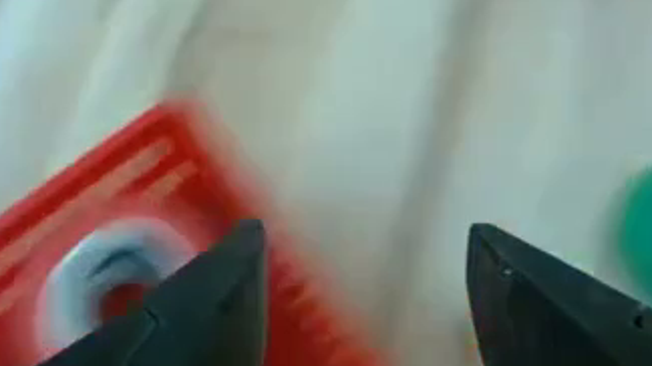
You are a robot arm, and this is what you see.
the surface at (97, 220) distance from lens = 200 mm
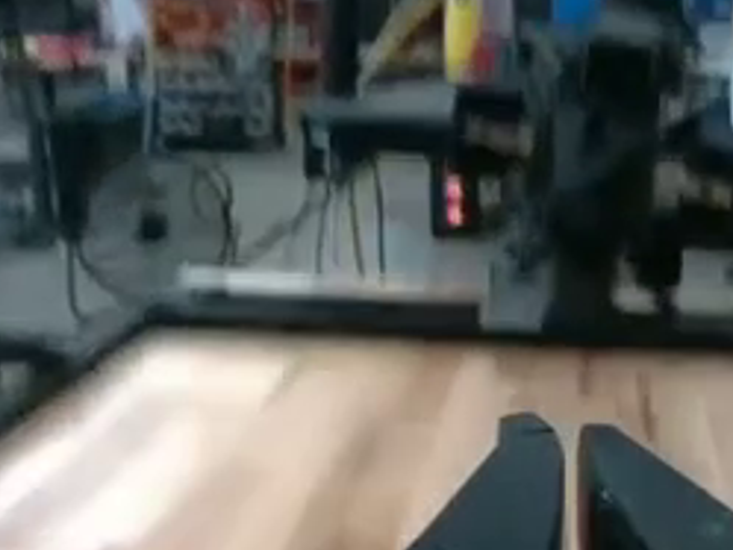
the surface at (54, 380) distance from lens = 700 mm
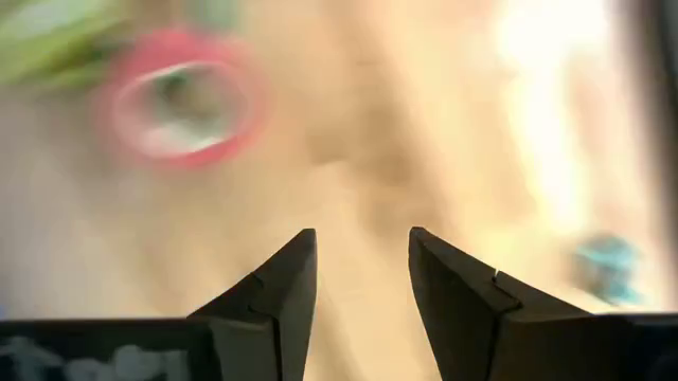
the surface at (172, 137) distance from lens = 189 mm
